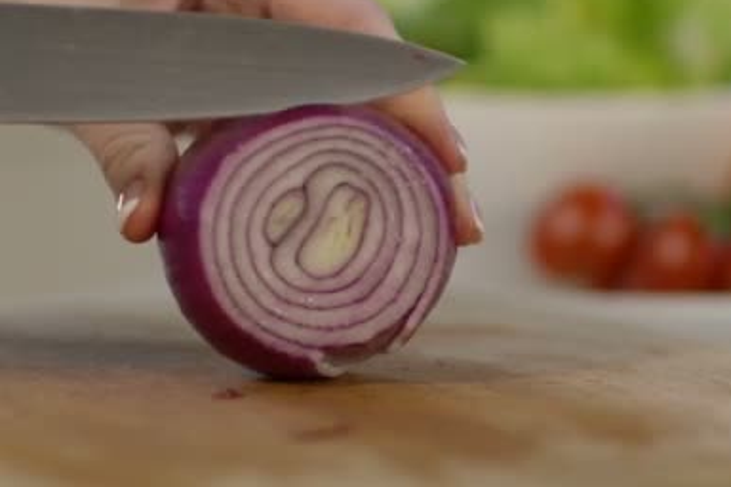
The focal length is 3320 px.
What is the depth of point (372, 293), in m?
0.898
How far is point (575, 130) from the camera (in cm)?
128.1
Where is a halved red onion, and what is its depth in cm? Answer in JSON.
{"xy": [307, 236], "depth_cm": 89.5}
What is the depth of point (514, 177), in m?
1.280
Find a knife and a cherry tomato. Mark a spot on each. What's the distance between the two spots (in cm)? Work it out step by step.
Knife: at (80, 59), depth ≈ 88.5 cm
Cherry tomato: at (585, 234), depth ≈ 123.2 cm
Gap in the image plane ≈ 16.7 cm
Depth gap = 123.2 - 88.5 = 34.7 cm
Straight-line distance = √(gap in the image plane² + depth gap²) = √(16.7² + 34.7²) = 38.5 cm
